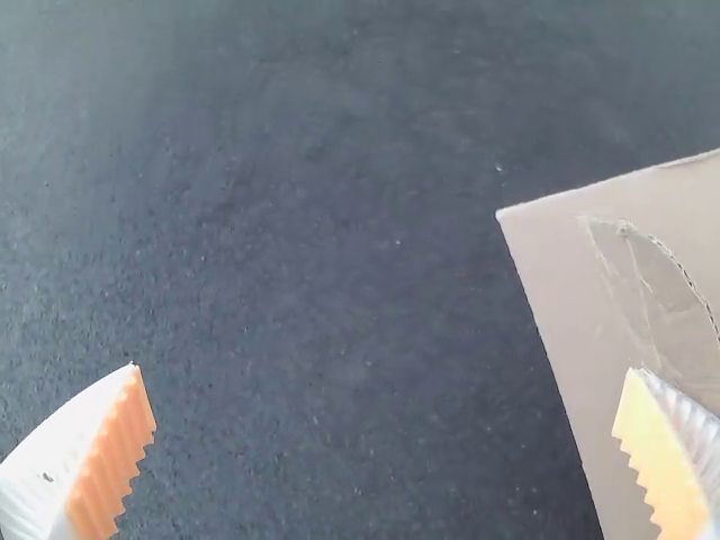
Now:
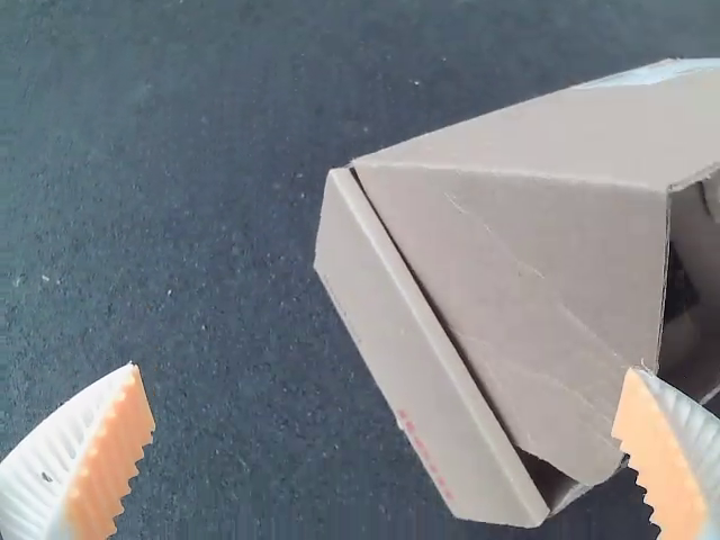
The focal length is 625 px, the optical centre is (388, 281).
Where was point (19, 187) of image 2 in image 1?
[213, 462]
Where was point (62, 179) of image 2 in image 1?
[268, 465]
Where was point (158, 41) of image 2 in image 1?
[373, 298]
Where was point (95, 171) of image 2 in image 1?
[308, 463]
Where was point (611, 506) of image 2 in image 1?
out of view
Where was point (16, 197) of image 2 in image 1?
[209, 473]
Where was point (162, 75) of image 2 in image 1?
[383, 350]
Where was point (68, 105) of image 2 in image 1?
[267, 369]
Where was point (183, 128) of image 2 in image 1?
[411, 425]
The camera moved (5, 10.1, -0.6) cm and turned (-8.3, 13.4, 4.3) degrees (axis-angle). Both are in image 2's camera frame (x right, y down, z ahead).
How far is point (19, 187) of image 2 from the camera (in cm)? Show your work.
Match in image 1: (213, 462)
Lens distortion: too large to triangulate
Estimated depth ≈ 25.7 cm
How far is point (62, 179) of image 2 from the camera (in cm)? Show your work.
Match in image 1: (268, 465)
Lens distortion: too large to triangulate
Estimated depth ≈ 26.2 cm
